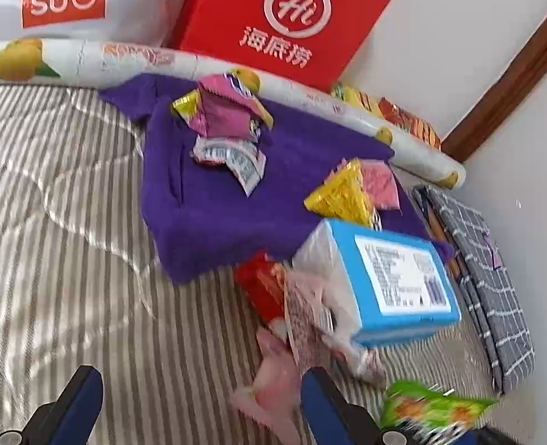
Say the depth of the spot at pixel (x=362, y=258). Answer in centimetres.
24.7
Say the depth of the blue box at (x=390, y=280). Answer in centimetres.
25.0
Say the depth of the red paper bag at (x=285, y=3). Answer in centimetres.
35.7
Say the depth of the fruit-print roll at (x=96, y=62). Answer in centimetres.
29.0
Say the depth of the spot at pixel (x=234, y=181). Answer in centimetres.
31.5
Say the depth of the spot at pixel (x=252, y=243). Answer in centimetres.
24.8
